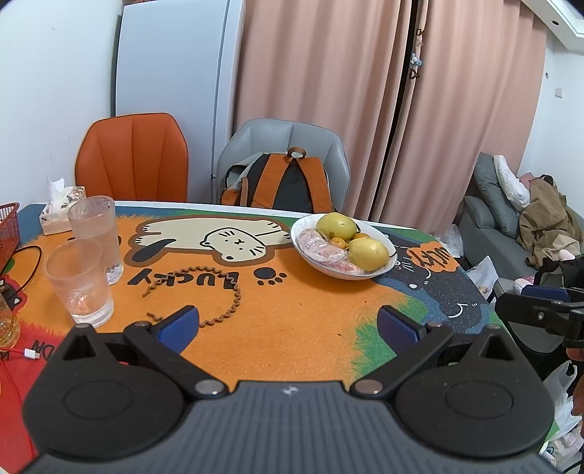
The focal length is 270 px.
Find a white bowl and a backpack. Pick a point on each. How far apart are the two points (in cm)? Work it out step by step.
White bowl: at (309, 221), depth ≈ 55.2 cm
Backpack: at (280, 181), depth ≈ 86.6 cm
Difference across the image ≈ 16.9 cm
Depth difference = 86.6 - 55.2 = 31.4 cm
Total distance = √(difference across the image² + depth difference²) = √(16.9² + 31.4²) = 35.7 cm
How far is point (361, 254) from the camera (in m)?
0.453
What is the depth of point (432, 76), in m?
1.335
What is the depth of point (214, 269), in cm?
43.4
